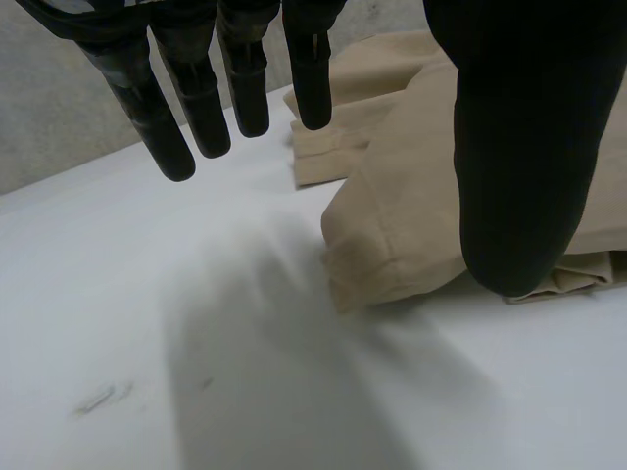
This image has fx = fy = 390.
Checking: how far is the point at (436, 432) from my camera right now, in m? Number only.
0.121

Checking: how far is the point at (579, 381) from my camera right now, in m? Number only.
0.122

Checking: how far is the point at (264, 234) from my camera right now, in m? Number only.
0.255

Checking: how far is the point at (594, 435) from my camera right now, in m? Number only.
0.109

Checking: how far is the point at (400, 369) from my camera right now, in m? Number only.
0.143

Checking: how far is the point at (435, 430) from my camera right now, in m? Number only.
0.121

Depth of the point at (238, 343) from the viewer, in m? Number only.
0.177

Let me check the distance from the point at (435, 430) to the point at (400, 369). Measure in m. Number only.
0.026

